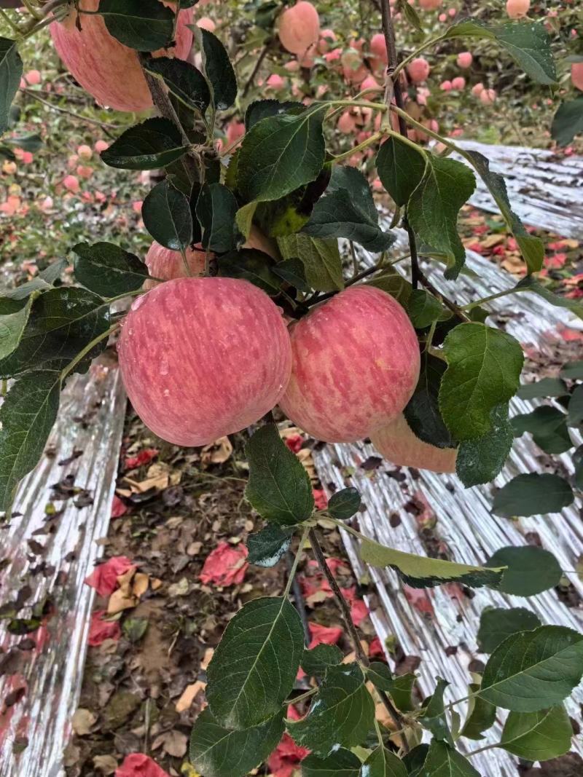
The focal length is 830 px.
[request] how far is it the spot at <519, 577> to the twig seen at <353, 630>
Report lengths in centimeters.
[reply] 27.1
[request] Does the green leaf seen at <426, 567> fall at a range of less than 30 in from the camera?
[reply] yes
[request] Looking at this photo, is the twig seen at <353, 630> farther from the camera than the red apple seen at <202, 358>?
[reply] yes
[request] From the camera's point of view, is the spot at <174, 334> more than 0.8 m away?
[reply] no
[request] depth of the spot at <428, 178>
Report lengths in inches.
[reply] 15.2
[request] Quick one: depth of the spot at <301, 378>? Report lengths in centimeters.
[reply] 46.2
